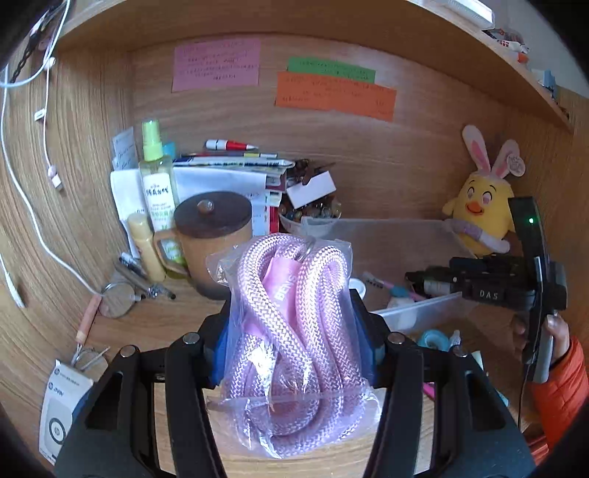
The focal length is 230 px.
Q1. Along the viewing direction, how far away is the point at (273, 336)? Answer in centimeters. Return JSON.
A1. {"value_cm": 9}

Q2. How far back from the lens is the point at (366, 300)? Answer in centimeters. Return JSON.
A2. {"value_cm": 29}

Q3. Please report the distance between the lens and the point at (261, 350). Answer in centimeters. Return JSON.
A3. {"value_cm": 8}

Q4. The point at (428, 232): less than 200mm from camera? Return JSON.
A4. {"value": false}

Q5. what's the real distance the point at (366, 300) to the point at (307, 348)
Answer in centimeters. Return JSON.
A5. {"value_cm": 23}

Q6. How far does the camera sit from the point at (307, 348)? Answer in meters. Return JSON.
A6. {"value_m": 0.09}

